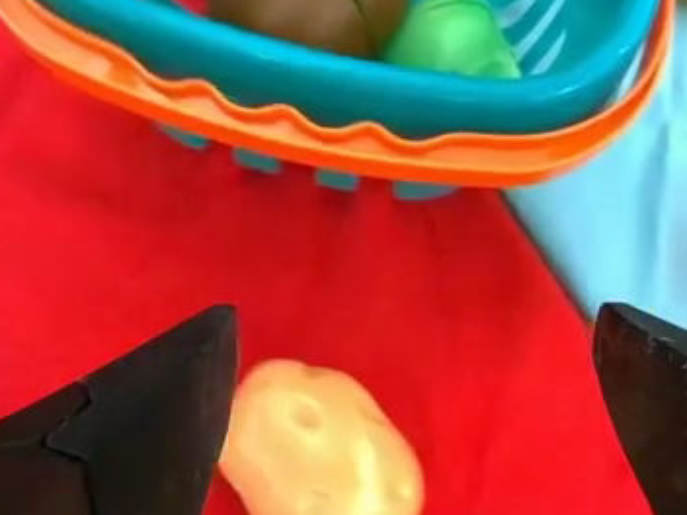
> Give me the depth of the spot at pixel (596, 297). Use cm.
20.9
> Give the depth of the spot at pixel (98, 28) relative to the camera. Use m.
0.132
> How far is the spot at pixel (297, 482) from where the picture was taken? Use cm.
15.2
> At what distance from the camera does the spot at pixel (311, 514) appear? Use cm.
15.1
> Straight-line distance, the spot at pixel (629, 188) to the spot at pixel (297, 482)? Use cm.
15.9
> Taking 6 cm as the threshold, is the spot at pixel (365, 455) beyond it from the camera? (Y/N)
Y
